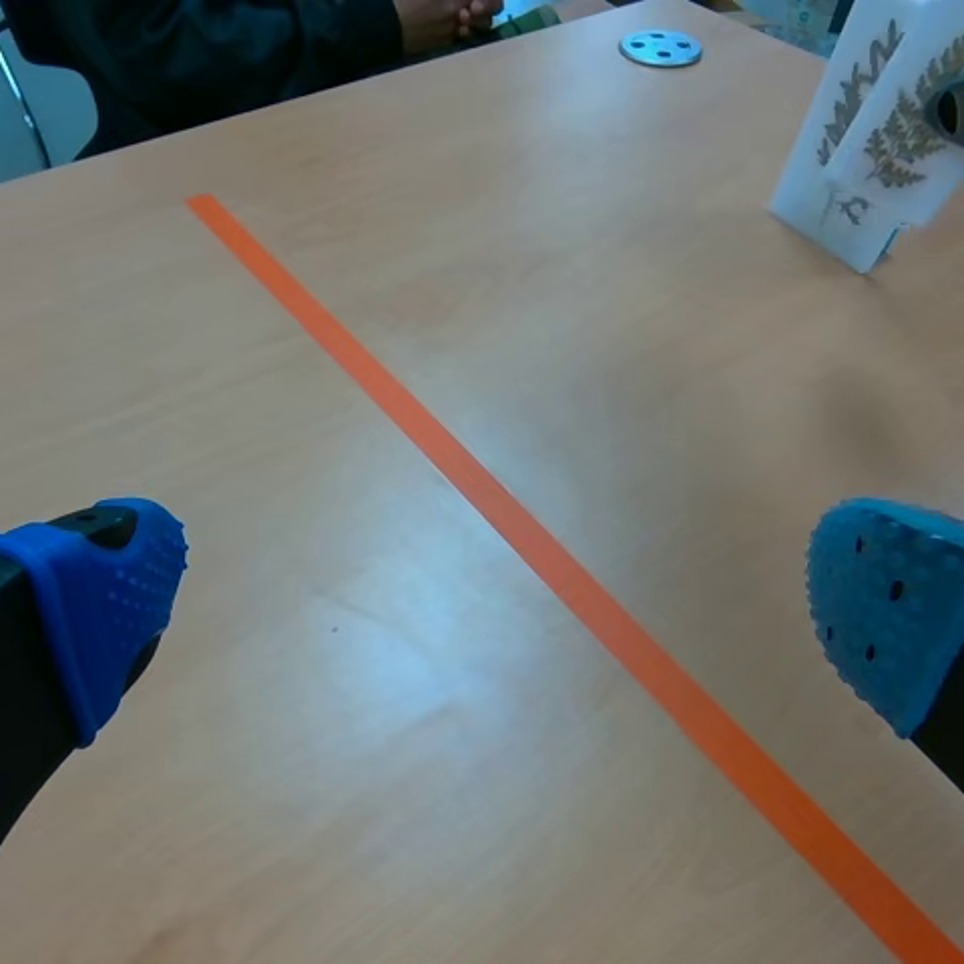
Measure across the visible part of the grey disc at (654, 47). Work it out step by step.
Actual size ≈ 7.0 cm
Opposite edges: (621, 43), (701, 53)
Apparent size = √((701 − 621)² + (53 − 43)²) = 81 px
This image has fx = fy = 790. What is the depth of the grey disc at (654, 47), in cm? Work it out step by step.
Distance from the camera = focal length × actual size / apparent size = 790 × 7.0 / 81 = 68.3 cm
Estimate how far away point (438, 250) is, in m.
0.50
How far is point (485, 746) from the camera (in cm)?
30.5
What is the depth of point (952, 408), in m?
0.43
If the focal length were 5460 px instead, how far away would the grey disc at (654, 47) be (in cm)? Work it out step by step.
Distance from the camera = focal length × actual size / apparent size = 5460 × 7.0 / 81 = 471.9 cm
